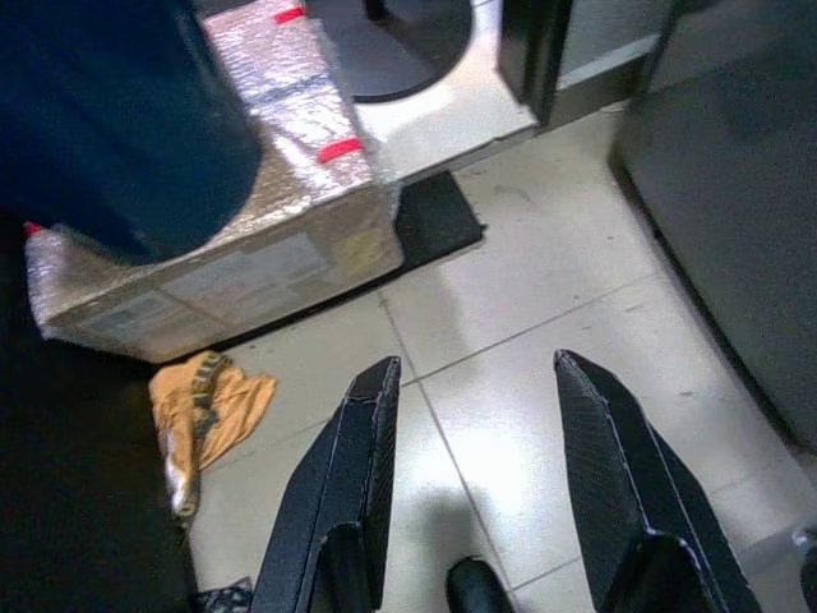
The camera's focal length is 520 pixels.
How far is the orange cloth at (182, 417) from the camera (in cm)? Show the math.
Real size: about 12.5 cm
Endpoints: (151, 396), (226, 448)
Size in pixels = sqrt((226 - 151)^2 + (448 - 396)^2) = 91 px
Distance from the camera = focal length * real size / size in pixels = 520 * 12.5 / 91 = 71.4 cm
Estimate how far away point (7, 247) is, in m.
0.529
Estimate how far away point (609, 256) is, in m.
0.769
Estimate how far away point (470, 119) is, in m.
0.823
